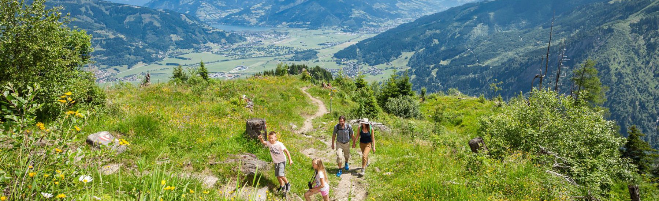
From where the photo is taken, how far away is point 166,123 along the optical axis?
1062 cm

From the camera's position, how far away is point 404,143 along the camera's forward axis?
15125 mm

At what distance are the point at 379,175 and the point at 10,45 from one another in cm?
1222

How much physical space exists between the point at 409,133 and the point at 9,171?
17.5m

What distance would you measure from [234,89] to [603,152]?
24.9 m

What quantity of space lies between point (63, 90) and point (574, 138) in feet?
77.2

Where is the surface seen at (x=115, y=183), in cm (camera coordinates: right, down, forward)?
(-388, 151, 516)

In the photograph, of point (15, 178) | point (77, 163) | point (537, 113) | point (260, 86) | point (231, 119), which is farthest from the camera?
point (260, 86)

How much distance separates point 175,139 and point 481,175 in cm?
976

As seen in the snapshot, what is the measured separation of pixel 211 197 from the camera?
464 cm

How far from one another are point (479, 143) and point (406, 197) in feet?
18.9

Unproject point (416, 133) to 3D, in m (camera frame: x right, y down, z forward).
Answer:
(5.69, 2.18, 18.58)

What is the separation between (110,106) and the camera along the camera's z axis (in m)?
11.6

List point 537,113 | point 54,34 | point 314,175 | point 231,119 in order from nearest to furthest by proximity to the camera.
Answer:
1. point 314,175
2. point 54,34
3. point 231,119
4. point 537,113

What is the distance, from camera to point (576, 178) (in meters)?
12.5

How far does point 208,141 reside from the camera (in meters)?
9.68

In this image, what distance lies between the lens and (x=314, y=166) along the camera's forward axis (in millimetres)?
7270

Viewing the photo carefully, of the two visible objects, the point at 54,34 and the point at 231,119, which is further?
the point at 231,119

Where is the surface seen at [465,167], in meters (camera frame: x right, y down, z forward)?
(4.73, 2.33, 9.91)

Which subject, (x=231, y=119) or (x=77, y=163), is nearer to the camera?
(x=77, y=163)

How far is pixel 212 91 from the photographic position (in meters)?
21.7

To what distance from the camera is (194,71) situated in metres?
30.6
